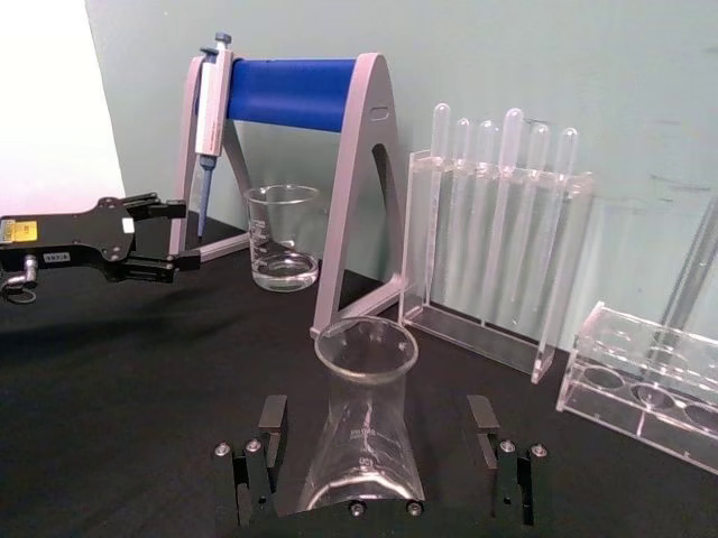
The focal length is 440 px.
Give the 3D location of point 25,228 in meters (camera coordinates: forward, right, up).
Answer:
(0.352, -0.266, 0.033)

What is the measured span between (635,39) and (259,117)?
1.168 feet

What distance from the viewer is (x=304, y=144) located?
0.612 m

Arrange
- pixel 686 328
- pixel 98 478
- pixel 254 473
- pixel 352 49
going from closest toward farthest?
pixel 254 473 < pixel 98 478 < pixel 686 328 < pixel 352 49

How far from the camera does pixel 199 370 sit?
0.407 meters

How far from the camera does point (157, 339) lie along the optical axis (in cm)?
45.4

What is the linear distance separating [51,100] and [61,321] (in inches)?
25.75

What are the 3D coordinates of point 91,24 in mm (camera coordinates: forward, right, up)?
(902, -545, 506)

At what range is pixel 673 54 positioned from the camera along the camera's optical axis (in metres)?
0.323

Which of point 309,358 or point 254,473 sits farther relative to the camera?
point 309,358

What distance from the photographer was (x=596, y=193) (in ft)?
1.270

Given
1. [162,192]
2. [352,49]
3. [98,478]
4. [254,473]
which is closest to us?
[254,473]

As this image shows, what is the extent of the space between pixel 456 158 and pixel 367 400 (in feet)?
0.946

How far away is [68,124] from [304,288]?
2.433 feet

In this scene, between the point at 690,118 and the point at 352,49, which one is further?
the point at 352,49

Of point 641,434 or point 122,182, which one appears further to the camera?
point 122,182

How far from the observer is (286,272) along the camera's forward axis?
1.792ft

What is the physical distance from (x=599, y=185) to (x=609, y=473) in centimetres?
23.3

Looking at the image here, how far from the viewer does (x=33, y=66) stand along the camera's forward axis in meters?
0.861

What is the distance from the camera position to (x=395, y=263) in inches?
21.28

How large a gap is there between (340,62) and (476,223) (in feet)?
0.688

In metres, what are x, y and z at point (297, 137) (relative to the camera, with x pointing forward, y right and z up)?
(0.616, -0.081, 0.184)

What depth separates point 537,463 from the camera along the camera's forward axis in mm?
132
